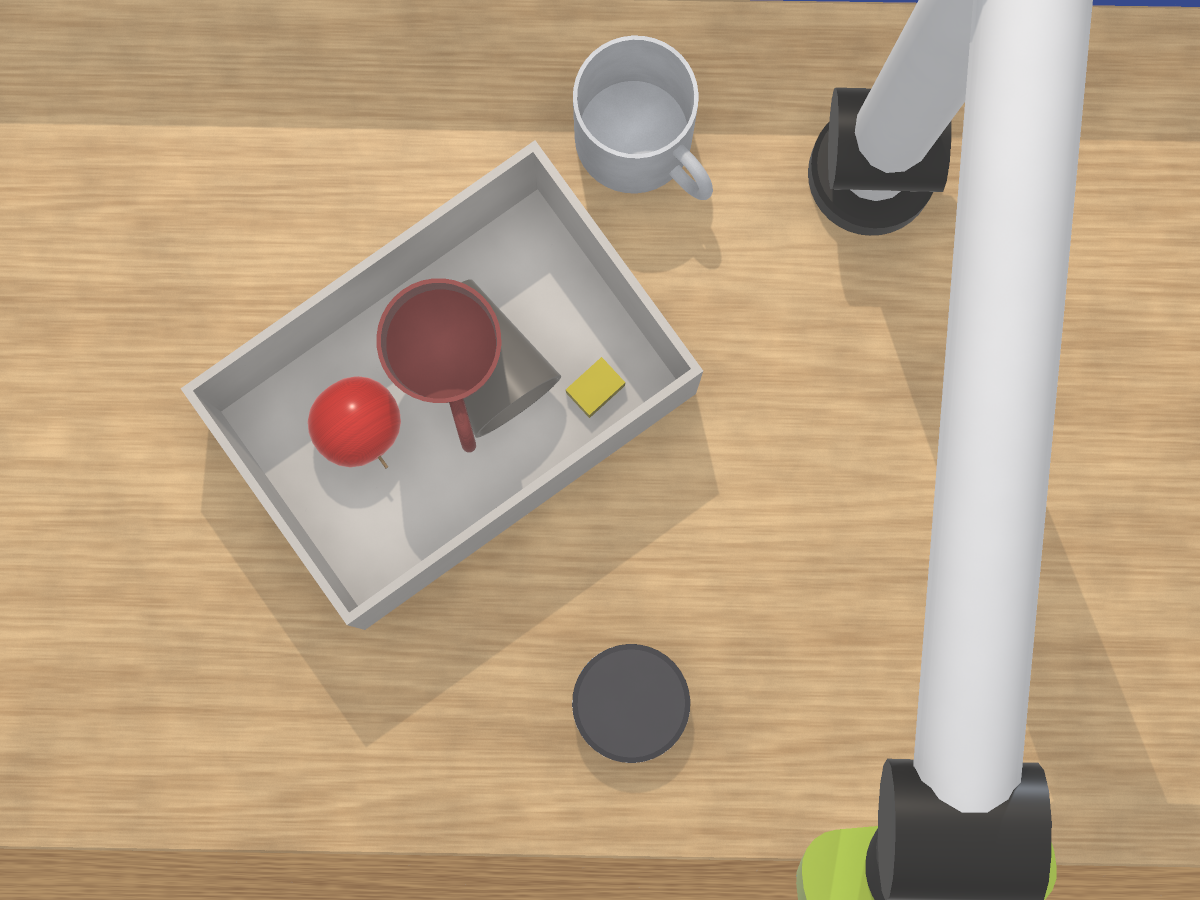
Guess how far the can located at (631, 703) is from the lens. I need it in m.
1.62 metres
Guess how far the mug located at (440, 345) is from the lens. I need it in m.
1.60 metres
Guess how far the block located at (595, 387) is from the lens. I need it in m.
1.66 metres
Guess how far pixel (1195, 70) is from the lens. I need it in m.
1.70 metres
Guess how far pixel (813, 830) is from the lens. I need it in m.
1.64 metres
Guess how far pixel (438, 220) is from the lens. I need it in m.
1.58 metres
